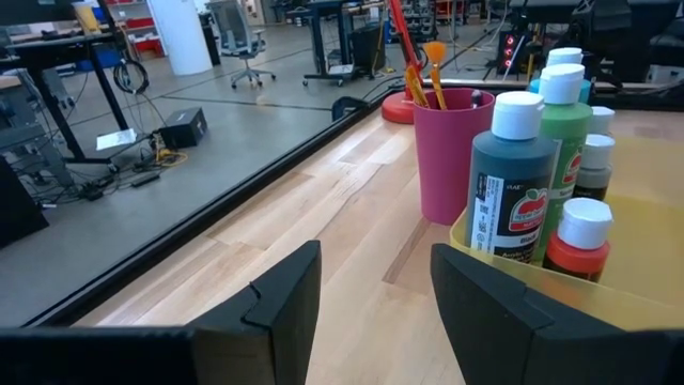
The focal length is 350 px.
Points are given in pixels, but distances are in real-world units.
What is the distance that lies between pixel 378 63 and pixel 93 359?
3.843 metres

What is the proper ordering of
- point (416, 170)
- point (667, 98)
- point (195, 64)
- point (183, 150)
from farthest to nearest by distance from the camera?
point (195, 64), point (183, 150), point (667, 98), point (416, 170)

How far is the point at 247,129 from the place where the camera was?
109.12 inches

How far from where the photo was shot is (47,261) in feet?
5.633

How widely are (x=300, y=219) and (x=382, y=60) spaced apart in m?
3.521

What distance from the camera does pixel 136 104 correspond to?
3509 mm

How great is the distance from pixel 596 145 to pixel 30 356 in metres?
0.349

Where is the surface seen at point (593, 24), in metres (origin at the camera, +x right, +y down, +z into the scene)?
(0.409, -0.283, 0.563)

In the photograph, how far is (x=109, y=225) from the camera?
74.94 inches

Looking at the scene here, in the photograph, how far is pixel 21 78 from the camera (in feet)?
6.910

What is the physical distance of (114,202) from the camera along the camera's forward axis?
2.103 meters

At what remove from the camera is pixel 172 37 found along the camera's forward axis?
414.1 cm

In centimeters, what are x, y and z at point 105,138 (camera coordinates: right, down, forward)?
(-181.3, -43.7, 259.1)

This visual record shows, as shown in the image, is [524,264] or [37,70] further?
[37,70]

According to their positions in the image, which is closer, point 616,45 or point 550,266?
point 550,266

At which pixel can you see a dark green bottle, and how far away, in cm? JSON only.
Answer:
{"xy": [512, 186], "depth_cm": 21.0}

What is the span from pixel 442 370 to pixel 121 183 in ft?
8.647

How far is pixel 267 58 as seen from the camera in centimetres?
476.6
